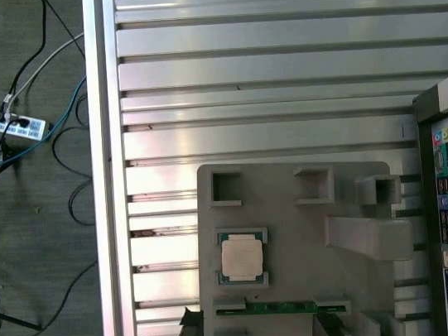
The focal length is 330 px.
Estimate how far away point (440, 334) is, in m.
0.36
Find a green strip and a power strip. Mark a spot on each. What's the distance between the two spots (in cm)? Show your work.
Green strip: at (303, 307), depth ≈ 34.7 cm
Power strip: at (33, 132), depth ≈ 116.8 cm
Difference in the image plane ≈ 88.1 cm
Depth difference = 116.8 - 34.7 = 82.1 cm
Total distance = √(difference in the image plane² + depth difference²) = √(88.1² + 82.1²) = 120.4 cm
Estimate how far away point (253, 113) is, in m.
0.38
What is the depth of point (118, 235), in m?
0.37
